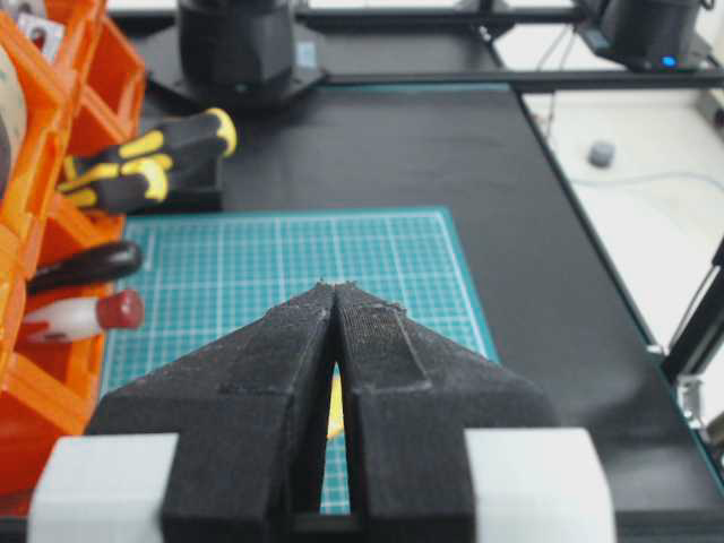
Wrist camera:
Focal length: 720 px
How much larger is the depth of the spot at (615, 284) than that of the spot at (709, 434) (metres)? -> Something like 0.108 m.
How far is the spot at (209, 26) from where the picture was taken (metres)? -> The camera is 0.708 m from the spot at (209, 26).
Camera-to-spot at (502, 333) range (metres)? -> Around 0.553 m.
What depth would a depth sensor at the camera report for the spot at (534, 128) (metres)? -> Estimated at 0.764 m.
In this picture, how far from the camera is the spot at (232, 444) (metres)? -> Approximately 0.070 m.
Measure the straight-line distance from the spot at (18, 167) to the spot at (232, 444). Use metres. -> ~0.229 m
